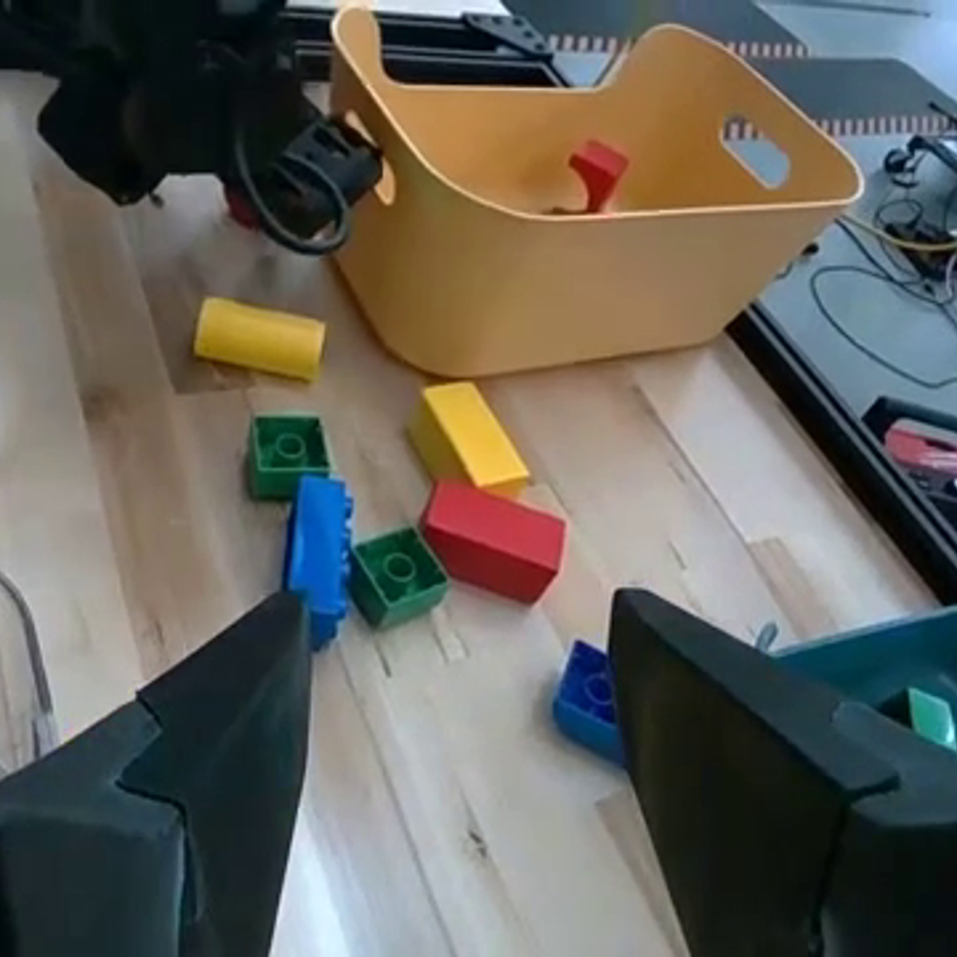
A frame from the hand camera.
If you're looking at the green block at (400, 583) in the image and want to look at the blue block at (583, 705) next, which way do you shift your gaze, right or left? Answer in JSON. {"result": "right"}
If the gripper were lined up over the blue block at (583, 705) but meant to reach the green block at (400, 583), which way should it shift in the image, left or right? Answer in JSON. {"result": "left"}
